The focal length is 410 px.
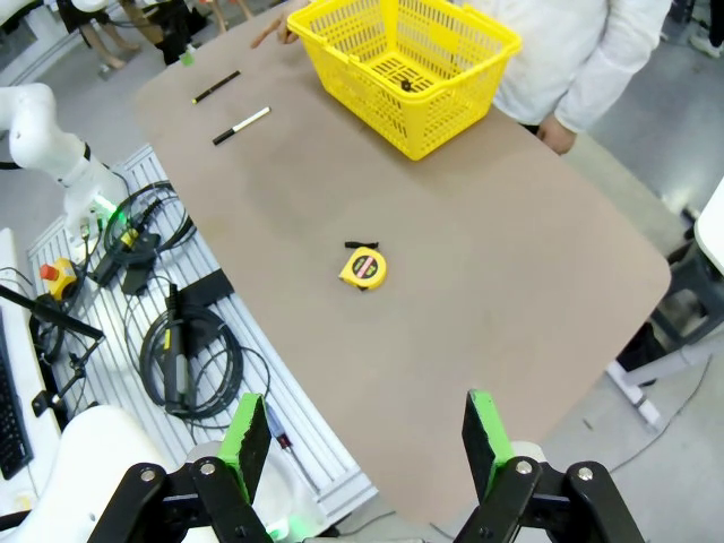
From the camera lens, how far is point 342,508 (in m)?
0.650

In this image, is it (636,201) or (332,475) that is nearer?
(332,475)

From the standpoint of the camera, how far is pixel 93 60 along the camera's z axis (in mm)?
3004

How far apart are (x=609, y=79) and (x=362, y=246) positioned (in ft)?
1.855

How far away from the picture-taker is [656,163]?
59.06 inches

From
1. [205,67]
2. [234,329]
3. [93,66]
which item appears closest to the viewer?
[234,329]

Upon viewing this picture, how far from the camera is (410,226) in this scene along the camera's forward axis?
2.143 feet

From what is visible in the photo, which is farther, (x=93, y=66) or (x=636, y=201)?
(x=93, y=66)

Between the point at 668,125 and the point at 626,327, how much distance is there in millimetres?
1810

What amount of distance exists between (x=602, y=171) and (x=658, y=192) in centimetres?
29.0

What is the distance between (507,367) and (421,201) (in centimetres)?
29.9

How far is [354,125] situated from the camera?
0.766m

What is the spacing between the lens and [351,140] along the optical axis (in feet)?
2.470

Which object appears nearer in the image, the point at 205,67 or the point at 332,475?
the point at 332,475

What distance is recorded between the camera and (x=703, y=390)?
3.969 ft

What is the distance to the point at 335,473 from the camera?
66.4 cm

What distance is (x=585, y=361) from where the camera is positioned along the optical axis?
19.91 inches

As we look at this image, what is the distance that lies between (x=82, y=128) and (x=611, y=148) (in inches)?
135.40

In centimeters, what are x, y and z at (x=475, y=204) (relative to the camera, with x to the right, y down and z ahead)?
(19.5, -12.9, 63.8)

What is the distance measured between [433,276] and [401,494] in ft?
1.043

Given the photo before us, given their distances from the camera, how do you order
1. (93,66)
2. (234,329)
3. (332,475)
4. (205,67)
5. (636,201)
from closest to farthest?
(332,475) < (234,329) < (205,67) < (636,201) < (93,66)

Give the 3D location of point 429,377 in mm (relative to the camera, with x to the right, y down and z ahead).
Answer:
(103, 129, 557)

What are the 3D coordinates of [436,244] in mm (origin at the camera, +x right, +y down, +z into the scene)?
(126, -61, 629)
